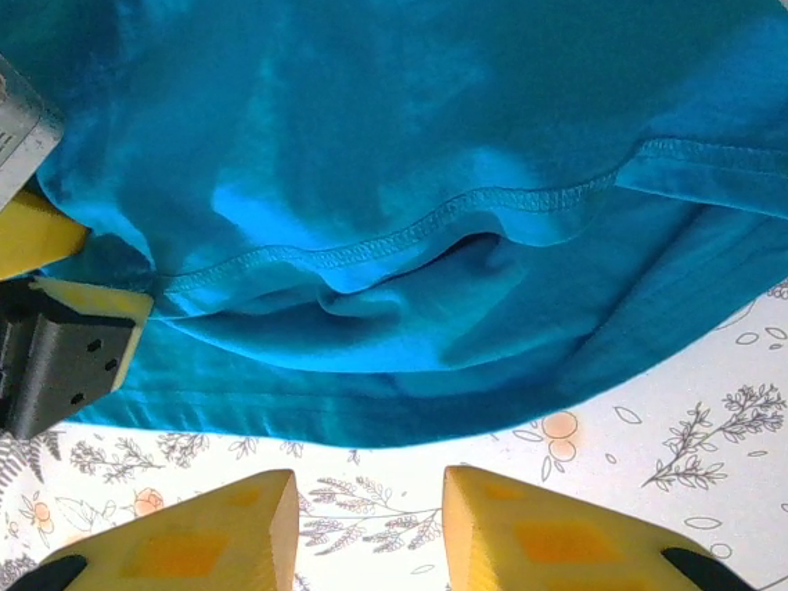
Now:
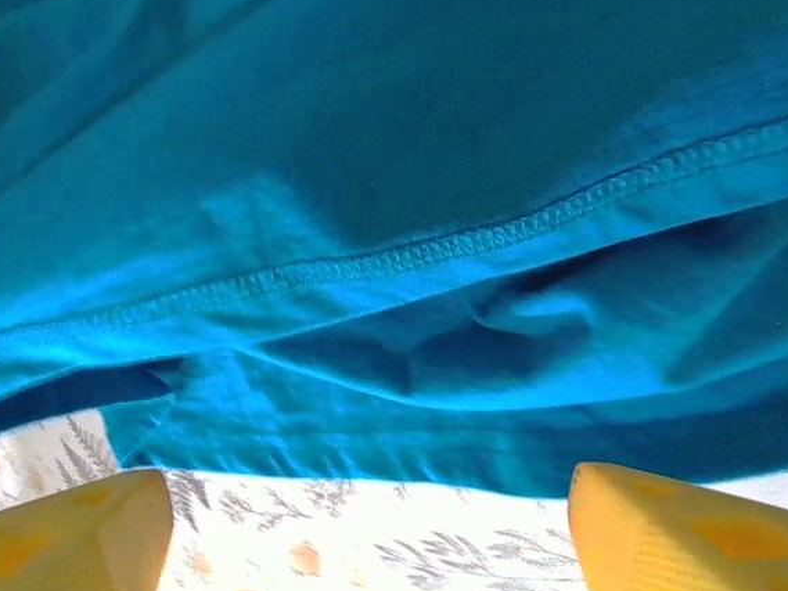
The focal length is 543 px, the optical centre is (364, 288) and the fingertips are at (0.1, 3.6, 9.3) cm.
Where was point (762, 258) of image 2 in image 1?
[510, 284]
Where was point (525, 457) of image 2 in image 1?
[343, 416]
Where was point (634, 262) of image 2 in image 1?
[434, 273]
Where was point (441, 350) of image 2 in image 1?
[285, 320]
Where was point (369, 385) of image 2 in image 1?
[230, 345]
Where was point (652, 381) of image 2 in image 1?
[433, 360]
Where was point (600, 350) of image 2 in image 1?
[402, 334]
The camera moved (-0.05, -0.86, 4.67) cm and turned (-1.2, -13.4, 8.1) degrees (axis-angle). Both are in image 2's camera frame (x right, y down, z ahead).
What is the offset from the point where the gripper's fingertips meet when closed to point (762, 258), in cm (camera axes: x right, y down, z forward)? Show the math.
Same point in image 1: (510, 284)
Lens distortion: small
Without the rotation = (510, 284) rotated by (1.2, 13.4, -8.1) degrees = (655, 240)
Disparity in x = 655 - 762 = -107 px
Pixels from centre = 655 - 364 = 291 px
Depth = (focal length * move right - pixels from centre * move ahead) / disparity = (543 * (-0.05) - 291 * 4.67) / (-107) = (-27.15 - 1358.97) / (-107) = -1386.12 / (-107) = 13.0 cm
Right of the camera ~ 9.7 cm
Down from the camera ~ -0.7 cm
From the fingertips = (right, down, depth) - fingertips = (9.7, -0.7, 13.0) - (0.1, 3.6, 9.3) = (9.6, -4.3, 3.7) cm
Between the fingers? no
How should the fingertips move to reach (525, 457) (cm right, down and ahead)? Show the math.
Same point in image 1: (343, 416)
Lens distortion: small
Without the rotation = (343, 416) rotated by (1.2, 13.4, -8.1) degrees = (489, 399)
Disparity in y = 399 - 457 = -58 px
Pixels from centre = 399 - 288 = 111 px
Depth = (focal length * move down - pixels from centre * move ahead) / disparity = (543 * (-0.86) - 111 * 4.67) / (-58) = (-466.98 - 518.37) / (-58) = -985.35 / (-58) = 17.0 cm
Right of the camera = (x - centre x) * depth / focal length = (525 - 364) * 17.0 / 543 = 5.0 cm
Down from the camera = (y - centre y) * depth / focal length = (457 - 288) * 17.0 / 543 = 5.3 cm
From the fingertips = (right, down, depth) - fingertips = (5.0, 5.3, 17.0) - (0.1, 3.6, 9.3) = (4.9, 1.7, 7.7) cm
Between the fingers? no
